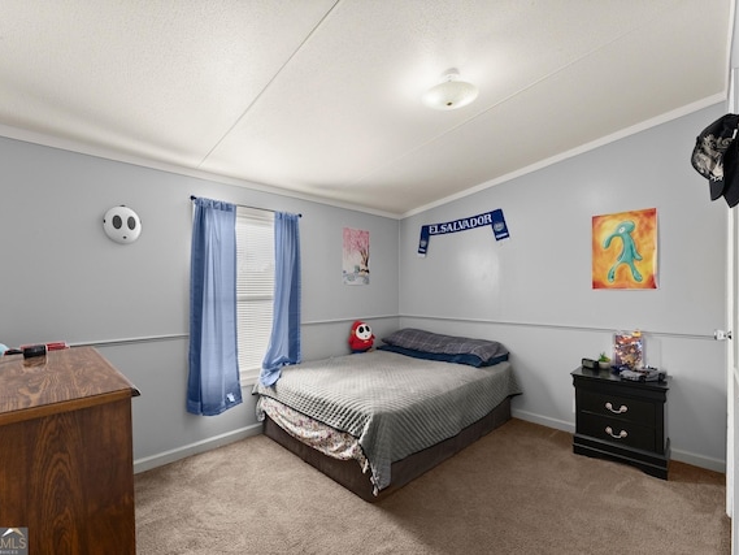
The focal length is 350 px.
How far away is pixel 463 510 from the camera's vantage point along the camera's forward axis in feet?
6.87

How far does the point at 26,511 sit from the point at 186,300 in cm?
211

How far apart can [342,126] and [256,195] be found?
4.27 feet

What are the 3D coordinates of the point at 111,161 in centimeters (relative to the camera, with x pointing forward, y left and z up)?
(247, 185, 83)

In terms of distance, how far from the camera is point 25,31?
1.38 m

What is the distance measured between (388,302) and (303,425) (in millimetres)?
2176

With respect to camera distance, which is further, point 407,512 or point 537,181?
point 537,181

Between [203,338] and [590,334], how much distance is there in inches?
127

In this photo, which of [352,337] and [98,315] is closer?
[98,315]

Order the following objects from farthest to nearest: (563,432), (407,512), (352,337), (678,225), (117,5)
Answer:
(352,337), (563,432), (678,225), (407,512), (117,5)

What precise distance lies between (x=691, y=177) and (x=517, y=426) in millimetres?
2408

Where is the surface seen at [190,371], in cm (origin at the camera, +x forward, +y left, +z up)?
(278, 144, -75)

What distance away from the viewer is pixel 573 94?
2.18 m

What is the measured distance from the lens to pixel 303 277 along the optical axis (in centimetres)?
360

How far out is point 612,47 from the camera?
5.83 ft

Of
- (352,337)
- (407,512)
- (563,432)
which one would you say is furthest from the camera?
(352,337)

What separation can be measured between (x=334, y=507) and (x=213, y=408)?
1.28 m

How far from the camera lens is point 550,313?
3.27m

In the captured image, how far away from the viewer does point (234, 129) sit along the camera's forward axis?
7.46 feet

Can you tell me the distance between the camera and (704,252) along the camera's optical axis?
2528mm

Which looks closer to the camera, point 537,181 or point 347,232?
point 537,181

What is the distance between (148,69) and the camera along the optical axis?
1653 millimetres

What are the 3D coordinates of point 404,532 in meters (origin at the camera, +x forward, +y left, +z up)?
(1.90, -0.19, -1.37)
